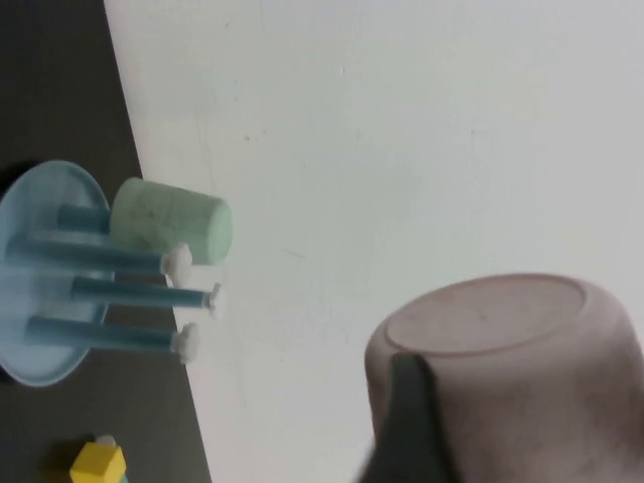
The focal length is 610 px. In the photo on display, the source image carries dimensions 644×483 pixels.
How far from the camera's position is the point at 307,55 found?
60.8 cm

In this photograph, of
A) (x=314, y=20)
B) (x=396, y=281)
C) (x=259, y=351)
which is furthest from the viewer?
(x=259, y=351)

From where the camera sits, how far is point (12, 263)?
1.703 ft

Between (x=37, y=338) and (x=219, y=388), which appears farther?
(x=219, y=388)

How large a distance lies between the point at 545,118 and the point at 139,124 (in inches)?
17.16

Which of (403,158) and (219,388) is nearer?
(403,158)

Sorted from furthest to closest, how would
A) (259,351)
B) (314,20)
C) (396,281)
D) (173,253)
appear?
(259,351)
(396,281)
(314,20)
(173,253)

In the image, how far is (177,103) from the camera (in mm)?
673

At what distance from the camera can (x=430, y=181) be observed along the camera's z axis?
653 mm

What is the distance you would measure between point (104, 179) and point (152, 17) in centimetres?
17.7

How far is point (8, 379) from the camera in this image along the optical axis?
0.54 m

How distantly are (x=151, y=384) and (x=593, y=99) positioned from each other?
622 millimetres

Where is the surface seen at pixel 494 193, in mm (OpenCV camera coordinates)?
(178, -56, 644)

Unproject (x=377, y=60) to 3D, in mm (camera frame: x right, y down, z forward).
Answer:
(52, -181, 594)

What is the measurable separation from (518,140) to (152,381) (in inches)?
21.54

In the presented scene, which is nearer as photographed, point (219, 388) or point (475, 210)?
point (475, 210)

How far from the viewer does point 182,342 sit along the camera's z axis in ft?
1.70

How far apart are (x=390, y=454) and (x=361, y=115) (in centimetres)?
57.3

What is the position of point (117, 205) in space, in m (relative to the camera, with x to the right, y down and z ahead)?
(-0.189, -0.038, 0.560)

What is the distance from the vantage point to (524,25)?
548mm

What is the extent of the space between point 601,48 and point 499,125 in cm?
10.8

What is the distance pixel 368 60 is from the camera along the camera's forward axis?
59.6 centimetres

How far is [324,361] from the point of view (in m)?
0.83
